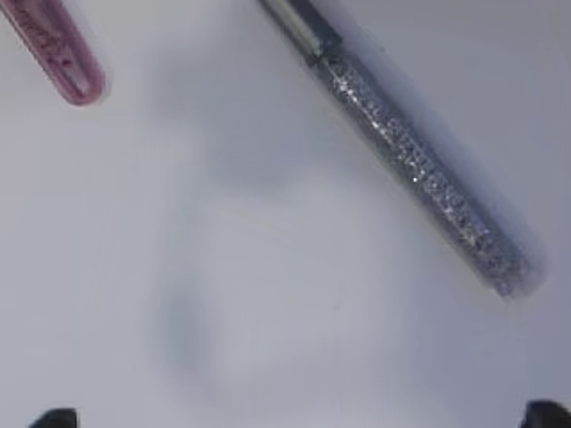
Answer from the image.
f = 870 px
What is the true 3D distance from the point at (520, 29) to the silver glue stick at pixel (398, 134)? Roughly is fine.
approximately 53 mm

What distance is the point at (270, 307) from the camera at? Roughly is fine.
approximately 290 mm

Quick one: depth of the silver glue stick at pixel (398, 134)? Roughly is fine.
approximately 273 mm

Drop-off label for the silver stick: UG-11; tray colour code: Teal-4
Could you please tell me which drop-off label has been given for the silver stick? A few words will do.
Label UG-11

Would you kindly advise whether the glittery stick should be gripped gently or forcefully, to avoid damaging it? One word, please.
Gently

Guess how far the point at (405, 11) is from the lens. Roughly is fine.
approximately 284 mm

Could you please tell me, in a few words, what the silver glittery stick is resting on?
A plain white surface

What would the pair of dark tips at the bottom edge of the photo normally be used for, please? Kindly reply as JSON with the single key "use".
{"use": "gripping objects"}

